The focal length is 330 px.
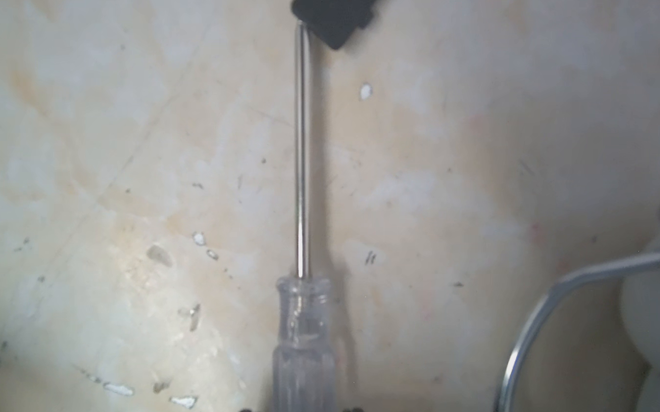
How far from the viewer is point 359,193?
9.7 centimetres

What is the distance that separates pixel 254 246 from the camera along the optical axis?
0.316 feet

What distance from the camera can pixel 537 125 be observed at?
9.8cm

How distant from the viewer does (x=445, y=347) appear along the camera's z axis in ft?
0.316

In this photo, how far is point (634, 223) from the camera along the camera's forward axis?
0.098 m

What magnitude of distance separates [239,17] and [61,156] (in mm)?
68

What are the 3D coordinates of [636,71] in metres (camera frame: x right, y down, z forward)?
(0.082, -0.033, 0.098)

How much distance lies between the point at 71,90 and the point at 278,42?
0.065 m

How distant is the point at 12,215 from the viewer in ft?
0.312

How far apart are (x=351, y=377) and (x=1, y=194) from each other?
0.397ft

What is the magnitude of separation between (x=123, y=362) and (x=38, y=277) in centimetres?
3.7

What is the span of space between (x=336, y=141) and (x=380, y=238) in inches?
1.15

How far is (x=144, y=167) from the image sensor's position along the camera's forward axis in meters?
0.096

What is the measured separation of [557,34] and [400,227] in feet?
0.212

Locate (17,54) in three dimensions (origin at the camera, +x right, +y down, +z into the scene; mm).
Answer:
(-97, -44, 96)

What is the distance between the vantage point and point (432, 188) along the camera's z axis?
0.097 meters

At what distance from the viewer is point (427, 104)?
9.7cm

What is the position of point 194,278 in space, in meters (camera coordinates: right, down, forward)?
(-0.041, 0.021, 0.096)
